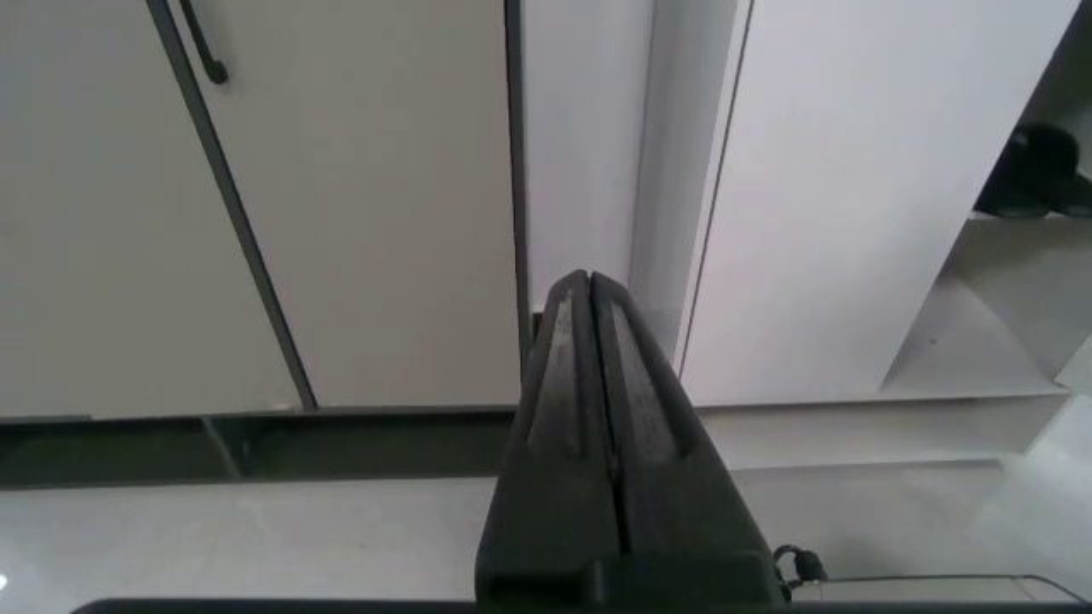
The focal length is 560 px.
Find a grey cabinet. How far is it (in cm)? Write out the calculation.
Position in the image: (367, 205)
Opposite edges: (243, 206), (513, 197)
Size in the image = √((513 − 243)² + (206 − 197)²) = 270 px
Physical size ≈ 23.1 cm
Depth = focal length × physical size ÷ size in the image = 560 × 23.1 ÷ 270 = 47.9 cm
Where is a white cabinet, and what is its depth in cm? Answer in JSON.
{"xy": [855, 188], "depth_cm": 46.4}
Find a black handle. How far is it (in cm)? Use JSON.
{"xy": [202, 43], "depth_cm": 40.7}
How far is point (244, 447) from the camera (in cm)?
65.9
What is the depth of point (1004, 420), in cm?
70.3
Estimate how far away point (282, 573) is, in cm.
59.8
